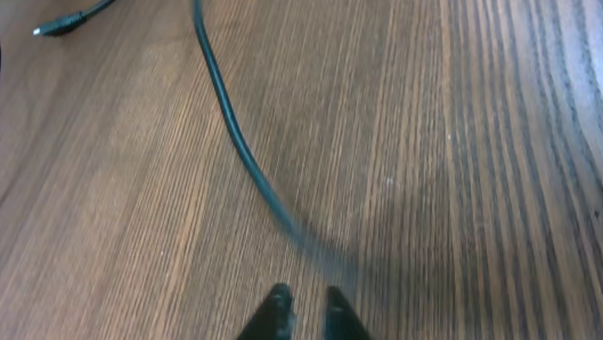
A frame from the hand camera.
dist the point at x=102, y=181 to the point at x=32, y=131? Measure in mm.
125 mm
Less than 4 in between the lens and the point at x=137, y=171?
no
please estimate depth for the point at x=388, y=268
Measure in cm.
13.9 cm
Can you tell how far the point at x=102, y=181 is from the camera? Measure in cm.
23.7 cm
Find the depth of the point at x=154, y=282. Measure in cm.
18.3 cm
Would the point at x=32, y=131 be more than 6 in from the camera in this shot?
yes
